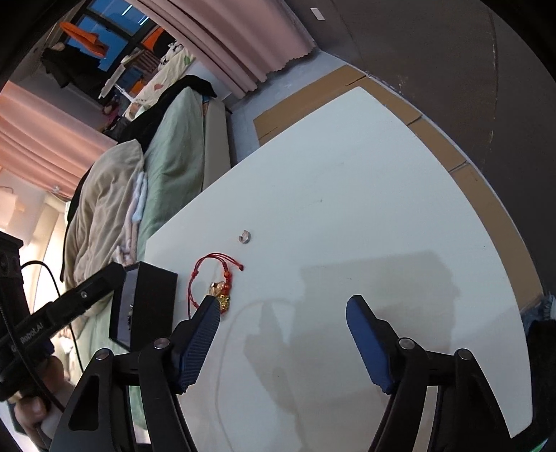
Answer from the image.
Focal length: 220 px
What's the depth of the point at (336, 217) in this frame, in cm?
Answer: I'd say 17.4 cm.
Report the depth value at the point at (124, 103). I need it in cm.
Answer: About 158.0 cm.
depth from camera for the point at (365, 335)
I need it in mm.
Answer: That's 82 mm.
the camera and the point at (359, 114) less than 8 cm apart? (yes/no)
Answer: No
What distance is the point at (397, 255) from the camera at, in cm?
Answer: Somewhere near 13.3 cm.
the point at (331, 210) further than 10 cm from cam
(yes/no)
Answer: Yes
